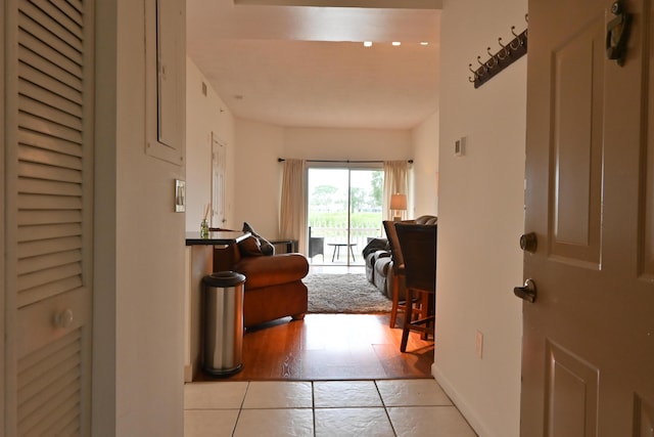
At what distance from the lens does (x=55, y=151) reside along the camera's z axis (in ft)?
2.61

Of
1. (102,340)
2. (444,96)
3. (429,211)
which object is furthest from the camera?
(429,211)

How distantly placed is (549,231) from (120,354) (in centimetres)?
120

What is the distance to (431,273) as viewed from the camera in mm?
2959

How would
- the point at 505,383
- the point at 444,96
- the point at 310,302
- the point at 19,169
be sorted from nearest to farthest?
1. the point at 19,169
2. the point at 505,383
3. the point at 444,96
4. the point at 310,302

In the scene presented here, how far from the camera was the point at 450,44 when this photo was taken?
7.82ft

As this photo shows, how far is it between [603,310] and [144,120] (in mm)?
1278

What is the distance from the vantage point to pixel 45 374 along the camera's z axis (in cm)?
76

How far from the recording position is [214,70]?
447cm

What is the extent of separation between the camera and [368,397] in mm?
2295

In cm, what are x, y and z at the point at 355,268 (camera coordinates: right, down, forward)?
(56, 100, 744)

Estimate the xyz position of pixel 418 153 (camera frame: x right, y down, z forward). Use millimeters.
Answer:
(1766, -1263, 7203)

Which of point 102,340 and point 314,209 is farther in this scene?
point 314,209

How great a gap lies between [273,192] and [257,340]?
14.8 ft

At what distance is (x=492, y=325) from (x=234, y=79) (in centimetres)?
428

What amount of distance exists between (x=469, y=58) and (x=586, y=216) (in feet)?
4.99

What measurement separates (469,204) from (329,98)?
403 centimetres

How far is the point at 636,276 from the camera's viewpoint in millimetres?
716

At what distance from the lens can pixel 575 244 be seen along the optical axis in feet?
2.99

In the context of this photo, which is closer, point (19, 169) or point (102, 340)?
point (19, 169)

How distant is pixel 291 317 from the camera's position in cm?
391

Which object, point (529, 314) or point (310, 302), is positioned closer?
point (529, 314)

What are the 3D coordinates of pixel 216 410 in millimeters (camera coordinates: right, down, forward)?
(-633, 1097, 2131)
